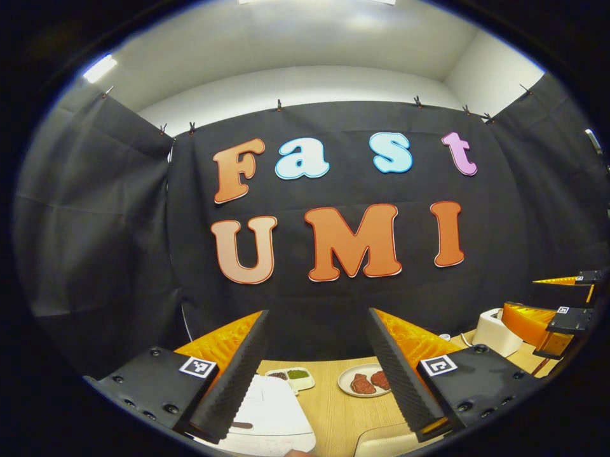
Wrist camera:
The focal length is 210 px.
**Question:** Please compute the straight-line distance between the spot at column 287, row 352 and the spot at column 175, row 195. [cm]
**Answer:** Around 110.3 cm.

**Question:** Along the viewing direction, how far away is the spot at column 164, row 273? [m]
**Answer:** Around 0.864 m.

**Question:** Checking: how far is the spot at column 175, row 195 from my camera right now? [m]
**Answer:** Around 1.001 m.

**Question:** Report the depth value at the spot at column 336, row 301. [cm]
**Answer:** Around 71.5 cm.

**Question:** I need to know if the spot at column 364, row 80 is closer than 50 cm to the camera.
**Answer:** No.

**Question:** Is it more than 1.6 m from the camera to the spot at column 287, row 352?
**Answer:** No.

